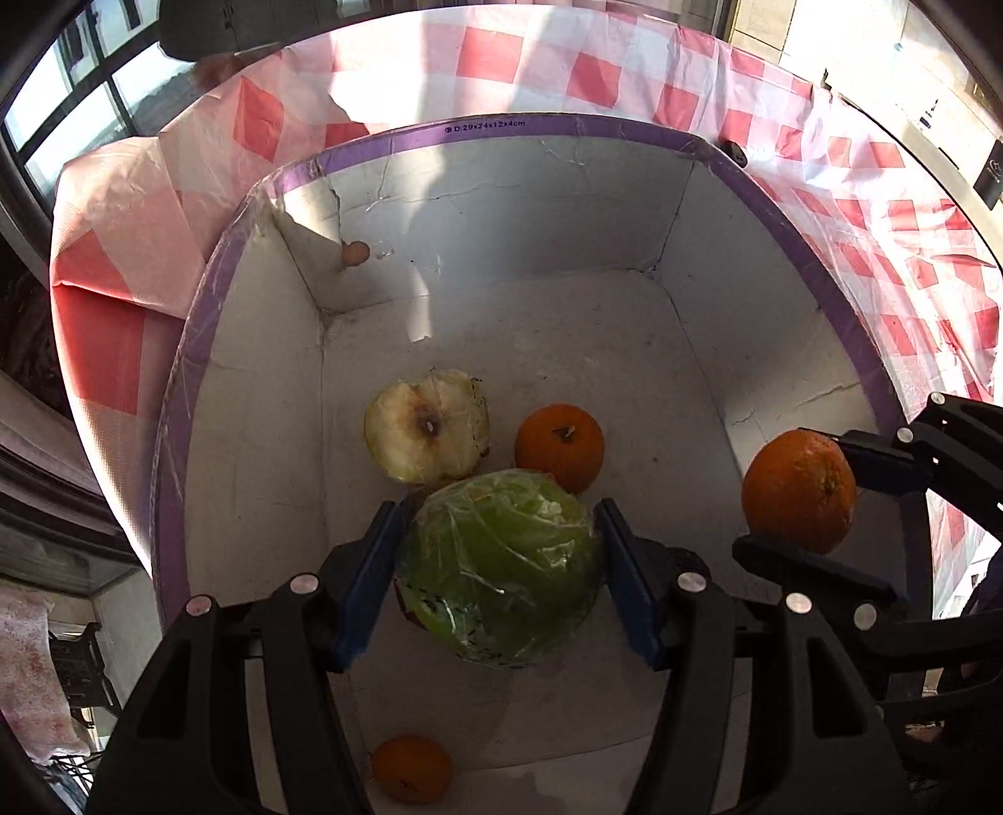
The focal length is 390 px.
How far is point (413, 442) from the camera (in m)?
0.178
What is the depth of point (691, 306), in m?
0.224
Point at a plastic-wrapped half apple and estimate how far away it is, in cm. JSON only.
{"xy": [426, 431], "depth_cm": 18.1}
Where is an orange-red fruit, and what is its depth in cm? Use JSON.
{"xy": [799, 488], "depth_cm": 8.1}
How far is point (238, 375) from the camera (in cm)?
13.2
